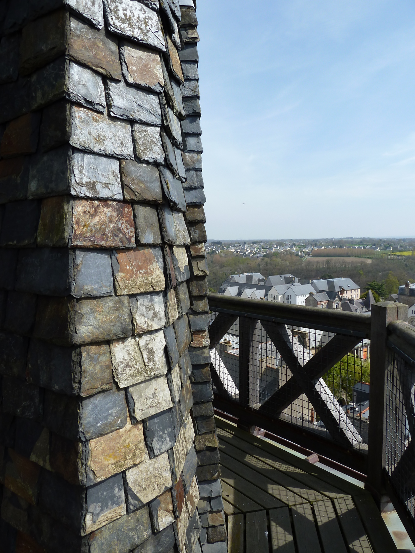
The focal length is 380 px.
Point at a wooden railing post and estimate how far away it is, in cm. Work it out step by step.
Pixel: (379, 391)
Opposite edges: (379, 505), (386, 301)
Apparent span = sqrt((386 - 379)^2 + (505 - 301)^2) = 204 px
Physical span: about 107.2 cm
Distance from the camera = focal length * physical span / apparent span = 380 * 107.2 / 204 = 199.7 cm
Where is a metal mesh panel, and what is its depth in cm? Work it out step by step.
Pixel: (312, 384)
Opposite edges: (217, 345), (367, 406)
Apparent span = sqrt((367 - 217)^2 + (406 - 345)^2) = 162 px
Physical span: about 101.7 cm
Distance from the camera = focal length * physical span / apparent span = 380 * 101.7 / 162 = 238.6 cm
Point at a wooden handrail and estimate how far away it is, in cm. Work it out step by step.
Pixel: (295, 315)
Opposite edges: (209, 301), (369, 327)
Apparent span = sqrt((369 - 209)^2 + (327 - 301)^2) = 162 px
Physical span: about 98.4 cm
Distance from the camera = focal length * physical span / apparent span = 380 * 98.4 / 162 = 230.8 cm
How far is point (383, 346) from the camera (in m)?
1.959
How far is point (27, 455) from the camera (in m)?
1.153
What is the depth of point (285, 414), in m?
2.502
